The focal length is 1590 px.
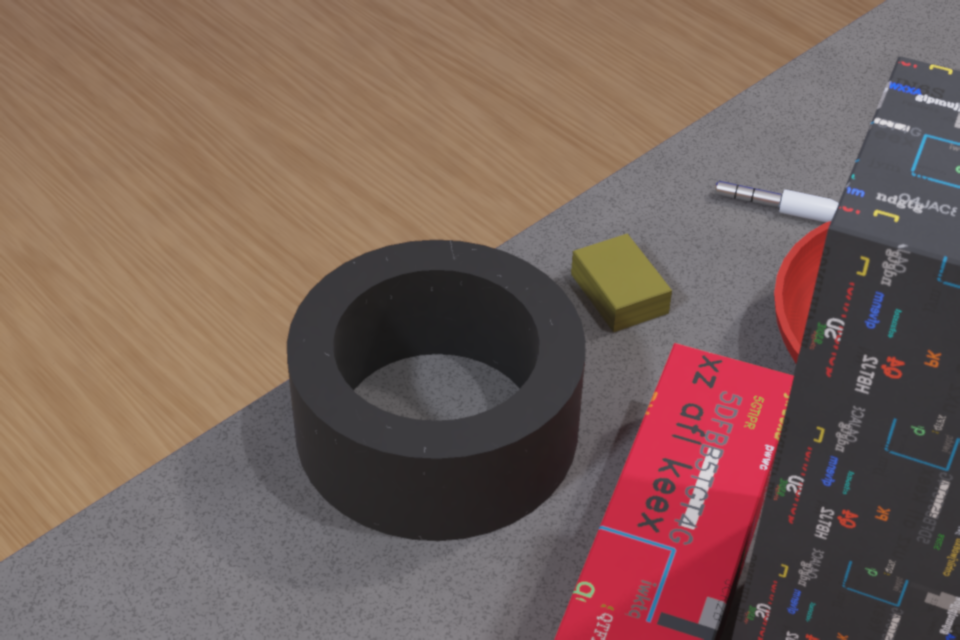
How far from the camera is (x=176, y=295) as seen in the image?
1.929 m

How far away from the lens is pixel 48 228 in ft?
6.588

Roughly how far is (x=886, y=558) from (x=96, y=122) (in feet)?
6.112

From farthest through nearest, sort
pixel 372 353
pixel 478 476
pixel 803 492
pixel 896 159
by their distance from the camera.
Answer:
pixel 372 353 → pixel 478 476 → pixel 803 492 → pixel 896 159

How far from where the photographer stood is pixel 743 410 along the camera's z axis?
22.67 inches

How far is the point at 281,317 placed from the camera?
1.905 meters

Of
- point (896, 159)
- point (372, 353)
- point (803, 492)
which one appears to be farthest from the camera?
point (372, 353)

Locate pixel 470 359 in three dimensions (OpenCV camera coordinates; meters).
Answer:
(-0.004, 0.016, 0.644)

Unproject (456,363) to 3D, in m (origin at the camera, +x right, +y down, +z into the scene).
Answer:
(-0.010, 0.018, 0.642)

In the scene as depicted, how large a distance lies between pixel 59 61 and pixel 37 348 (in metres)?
0.559

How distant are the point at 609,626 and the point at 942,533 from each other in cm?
12.9

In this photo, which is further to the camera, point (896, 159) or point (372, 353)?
point (372, 353)

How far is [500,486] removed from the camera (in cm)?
56.7

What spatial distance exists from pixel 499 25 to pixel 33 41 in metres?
0.672

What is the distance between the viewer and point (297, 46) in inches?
89.80

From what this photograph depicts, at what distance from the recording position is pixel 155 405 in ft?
5.926

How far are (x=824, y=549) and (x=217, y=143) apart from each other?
176.9 centimetres

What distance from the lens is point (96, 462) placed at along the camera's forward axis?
1.748m

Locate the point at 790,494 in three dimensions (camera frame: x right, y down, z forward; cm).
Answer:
(8.5, 4.8, 43.4)

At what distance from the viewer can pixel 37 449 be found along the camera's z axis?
1759mm

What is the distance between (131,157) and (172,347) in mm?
357

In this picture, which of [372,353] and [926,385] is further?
[372,353]
